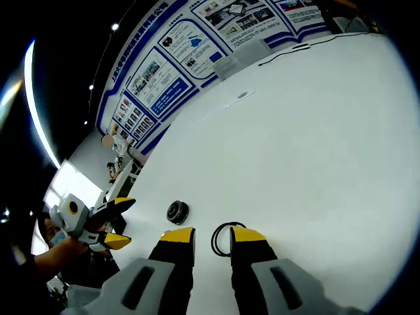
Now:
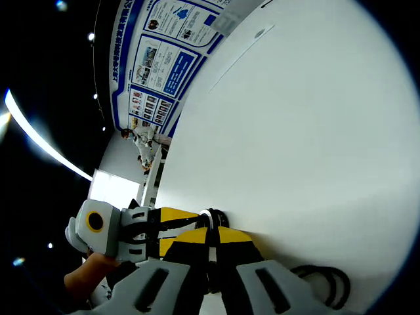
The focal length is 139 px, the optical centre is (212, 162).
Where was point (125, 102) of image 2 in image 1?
[113, 105]
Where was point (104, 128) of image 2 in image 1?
[86, 122]
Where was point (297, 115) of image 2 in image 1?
[236, 158]
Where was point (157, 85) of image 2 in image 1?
[147, 101]
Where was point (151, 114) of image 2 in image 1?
[132, 126]
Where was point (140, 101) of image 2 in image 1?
[127, 110]
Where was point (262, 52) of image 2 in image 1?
[237, 113]
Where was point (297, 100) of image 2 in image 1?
[239, 150]
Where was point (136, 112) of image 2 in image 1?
[119, 119]
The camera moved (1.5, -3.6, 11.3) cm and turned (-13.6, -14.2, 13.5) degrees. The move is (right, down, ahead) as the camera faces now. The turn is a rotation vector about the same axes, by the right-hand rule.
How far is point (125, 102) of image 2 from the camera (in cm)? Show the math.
Same point in image 1: (113, 105)
Lens distortion: too large to triangulate
Depth ~ 258.4 cm
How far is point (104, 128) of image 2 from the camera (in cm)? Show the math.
Same point in image 1: (86, 122)
Lens distortion: too large to triangulate
Depth ~ 289.8 cm
